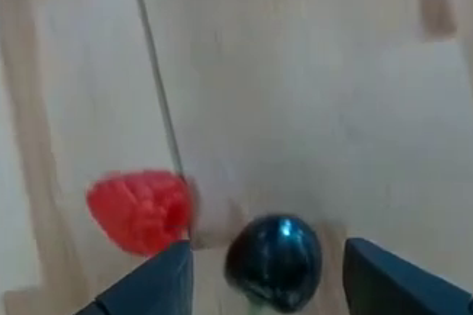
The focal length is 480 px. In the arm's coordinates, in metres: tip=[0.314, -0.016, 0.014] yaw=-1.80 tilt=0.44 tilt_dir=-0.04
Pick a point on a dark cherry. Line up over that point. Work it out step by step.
Dark cherry: pixel (274, 263)
Going straight down, the gripper lands at: (278, 265)
Gap right in the picture: about 0.000 m
Gap up in the picture: about 0.001 m
Picture right, in the arm's axes = (cos(yaw), sin(yaw)) = (cos(-1.80), sin(-1.80)) = (-0.227, -0.974)
Picture up, in the arm's axes = (-sin(yaw), cos(yaw)) = (0.974, -0.227)
Move = gap right * picture right + gap up * picture up = 0.000 * (-0.227, -0.974) + 0.001 * (0.974, -0.227) = (0.001, 0.000) m
Target = tip + move = (0.314, -0.016) + (0.001, 0.000) = (0.315, -0.016) m
Distance to move = sqrt(0.001^2 + 0.000^2) = 0.001 m
Lined up before the move (within 0.02 m)? 0.001 < 0.02, so yes
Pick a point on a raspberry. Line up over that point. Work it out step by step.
Raspberry: pixel (140, 211)
Going straight down, the gripper lands at: (278, 265)
Gap right in the picture: about -0.034 m
Gap up in the picture: about 0.014 m
Picture right, in the arm's axes = (cos(yaw), sin(yaw)) = (cos(-1.80), sin(-1.80)) = (-0.227, -0.974)
Picture up, in the arm's axes = (-sin(yaw), cos(yaw)) = (0.974, -0.227)
Move = gap right * picture right + gap up * picture up = -0.034 * (-0.227, -0.974) + 0.014 * (0.974, -0.227) = (0.021, 0.030) m
Target = tip + move = (0.314, -0.016) + (0.021, 0.030) = (0.335, 0.014) m
Distance to move = sqrt(0.021^2 + 0.030^2) = 0.037 m
Lined up before the move (within 0.02 m)? 0.037 >= 0.02, so no
